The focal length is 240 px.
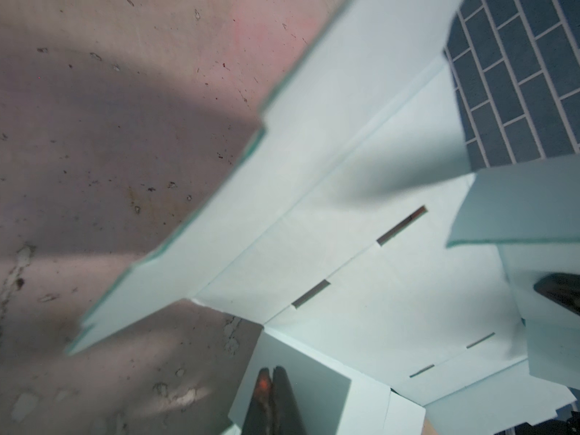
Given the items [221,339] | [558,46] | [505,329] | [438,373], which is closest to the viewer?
[221,339]

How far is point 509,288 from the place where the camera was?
13.3 centimetres

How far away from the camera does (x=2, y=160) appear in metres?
0.09

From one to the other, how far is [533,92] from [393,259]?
0.71 m

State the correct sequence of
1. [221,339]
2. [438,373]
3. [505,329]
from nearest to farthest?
[221,339]
[505,329]
[438,373]

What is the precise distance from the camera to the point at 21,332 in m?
0.08

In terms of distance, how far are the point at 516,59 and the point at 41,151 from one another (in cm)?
81.6

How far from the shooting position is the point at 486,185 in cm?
8.5

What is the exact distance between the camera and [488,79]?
62.5cm

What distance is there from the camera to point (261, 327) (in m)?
0.14

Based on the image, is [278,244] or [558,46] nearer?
[278,244]

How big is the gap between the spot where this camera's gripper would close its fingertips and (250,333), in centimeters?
5.0

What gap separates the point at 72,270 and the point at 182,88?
117 mm

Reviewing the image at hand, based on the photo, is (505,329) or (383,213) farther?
(505,329)

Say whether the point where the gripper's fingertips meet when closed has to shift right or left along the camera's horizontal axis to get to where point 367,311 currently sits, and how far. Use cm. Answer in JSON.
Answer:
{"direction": "right", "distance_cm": 4.6}

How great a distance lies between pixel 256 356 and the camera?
0.12m

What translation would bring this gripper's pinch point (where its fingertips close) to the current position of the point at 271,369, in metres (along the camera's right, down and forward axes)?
(0.000, 0.007, 0.017)

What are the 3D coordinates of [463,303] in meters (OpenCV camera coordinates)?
(0.090, 0.043, 0.132)

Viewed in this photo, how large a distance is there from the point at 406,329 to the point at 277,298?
0.08m

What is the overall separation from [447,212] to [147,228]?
0.430ft

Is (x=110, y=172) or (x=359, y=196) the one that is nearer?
(x=359, y=196)

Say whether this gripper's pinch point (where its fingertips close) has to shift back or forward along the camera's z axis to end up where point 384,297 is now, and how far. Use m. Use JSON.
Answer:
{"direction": "forward", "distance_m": 0.029}

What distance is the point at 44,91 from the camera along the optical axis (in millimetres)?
106

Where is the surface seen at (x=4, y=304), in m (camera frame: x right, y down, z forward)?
(-0.102, 0.028, 0.077)

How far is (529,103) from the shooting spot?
1.899 ft

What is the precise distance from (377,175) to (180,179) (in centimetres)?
10.8

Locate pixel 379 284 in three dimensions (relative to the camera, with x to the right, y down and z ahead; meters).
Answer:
(0.040, 0.029, 0.112)
